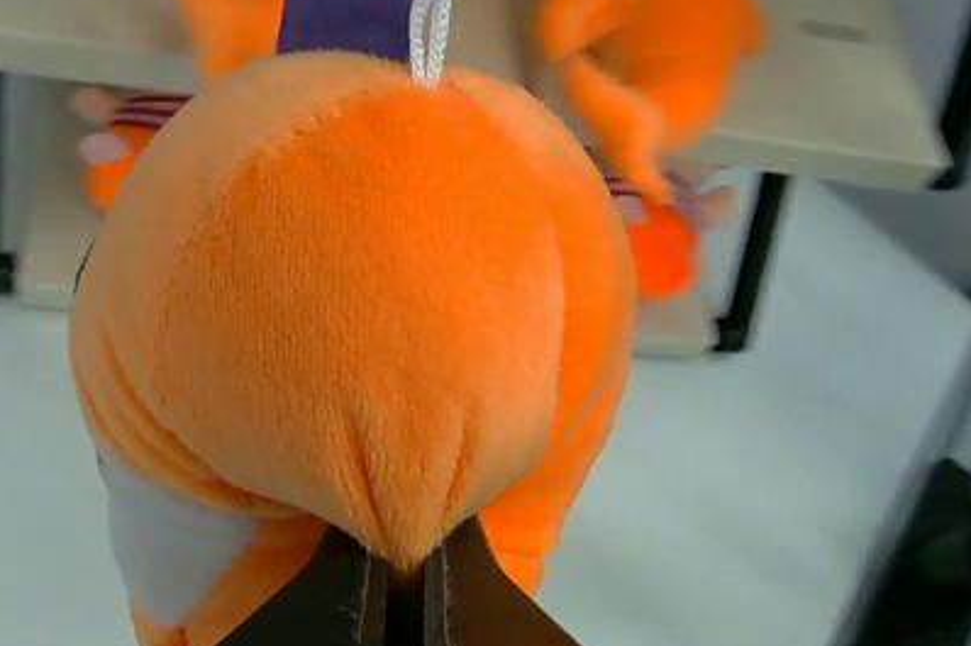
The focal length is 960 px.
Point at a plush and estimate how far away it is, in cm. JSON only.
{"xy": [352, 305], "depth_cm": 11.3}
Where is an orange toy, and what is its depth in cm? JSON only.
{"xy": [650, 23], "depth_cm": 40.5}
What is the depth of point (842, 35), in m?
0.513
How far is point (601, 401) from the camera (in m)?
0.139
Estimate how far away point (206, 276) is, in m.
0.118
